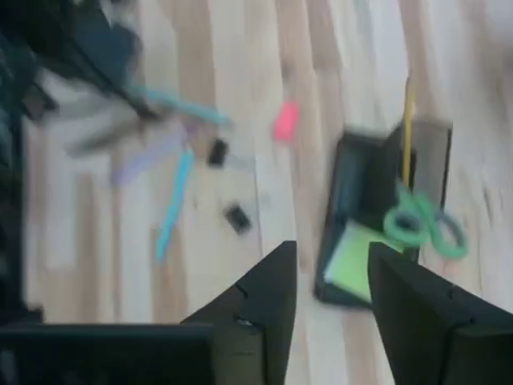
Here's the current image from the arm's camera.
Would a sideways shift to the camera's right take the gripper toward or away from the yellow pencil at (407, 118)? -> toward
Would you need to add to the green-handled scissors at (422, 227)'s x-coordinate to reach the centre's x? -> no
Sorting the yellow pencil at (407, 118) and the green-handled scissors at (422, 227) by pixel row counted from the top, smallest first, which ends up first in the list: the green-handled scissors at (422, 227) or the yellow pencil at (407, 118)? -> the yellow pencil
